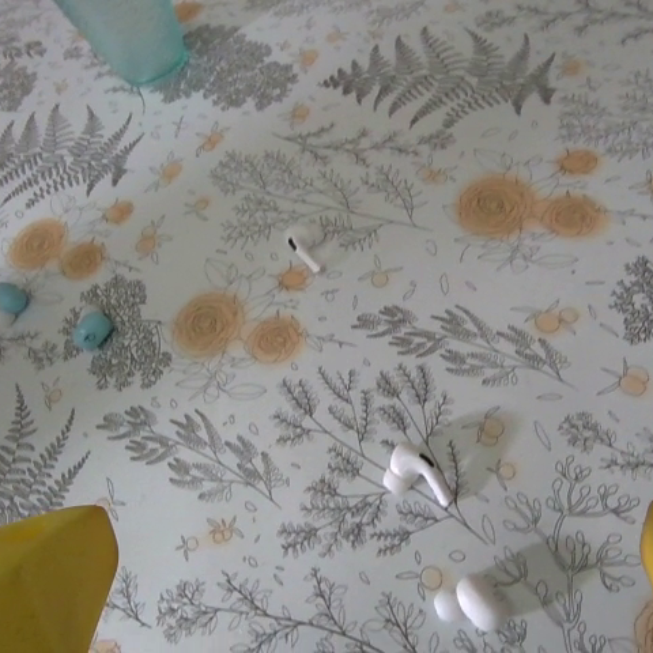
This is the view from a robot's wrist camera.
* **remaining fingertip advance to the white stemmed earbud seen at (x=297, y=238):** 21.9 cm
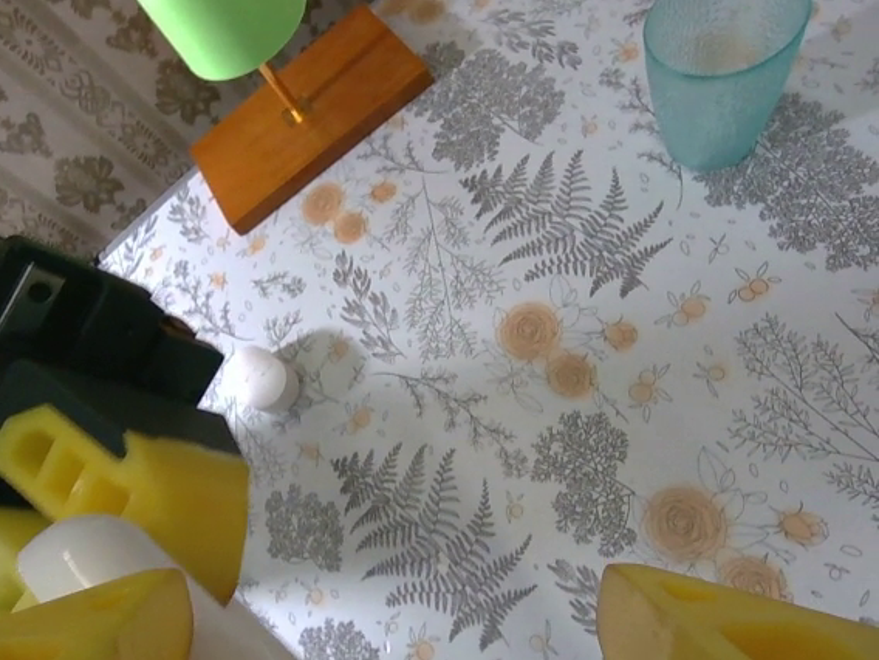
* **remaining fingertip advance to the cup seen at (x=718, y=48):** 32.2 cm
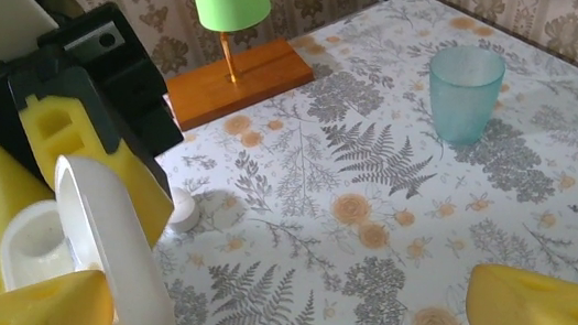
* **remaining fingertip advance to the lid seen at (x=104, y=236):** 0.7 cm
